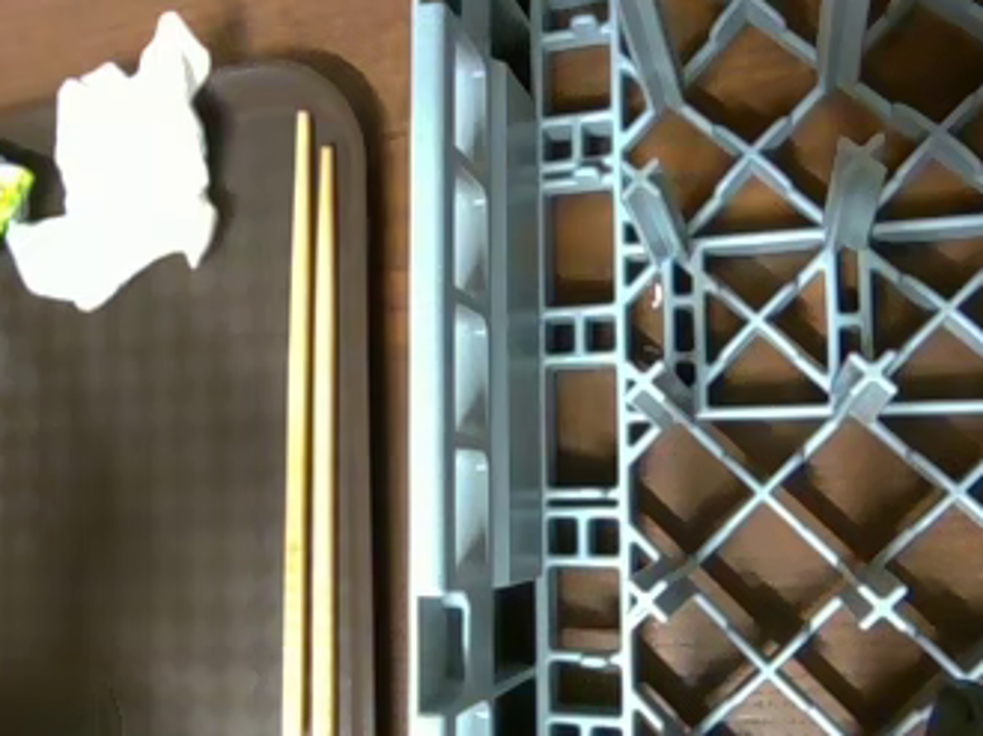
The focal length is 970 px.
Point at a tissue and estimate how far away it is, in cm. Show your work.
Pixel: (129, 138)
Edge pixels: (83, 308), (185, 27)
Size in the image = sqrt((185 - 83)^2 + (308 - 27)^2) = 299 px
Actual size ≈ 12.1 cm
Distance from the camera = focal length * actual size / size in the image = 970 * 12.1 / 299 = 39.3 cm
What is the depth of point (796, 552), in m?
0.303
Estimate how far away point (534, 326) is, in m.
0.319
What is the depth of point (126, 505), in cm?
39.5
